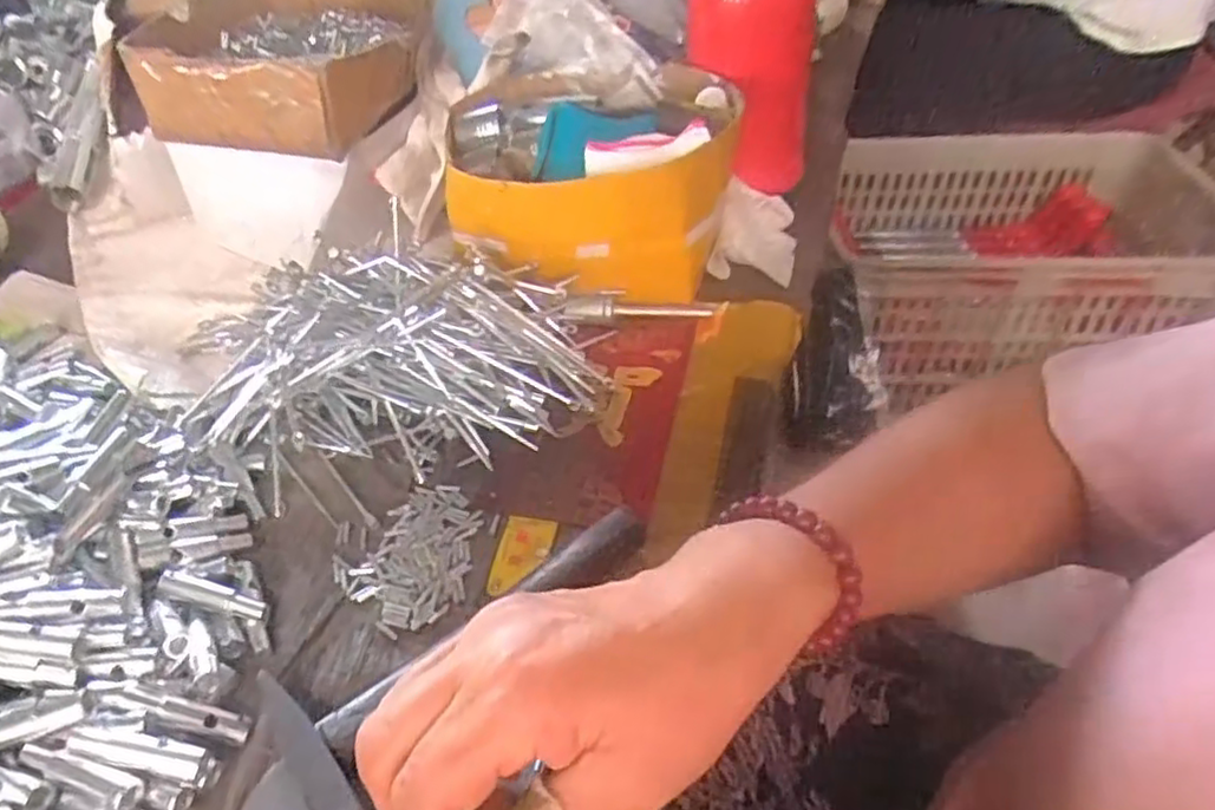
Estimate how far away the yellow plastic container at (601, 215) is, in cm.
50.3
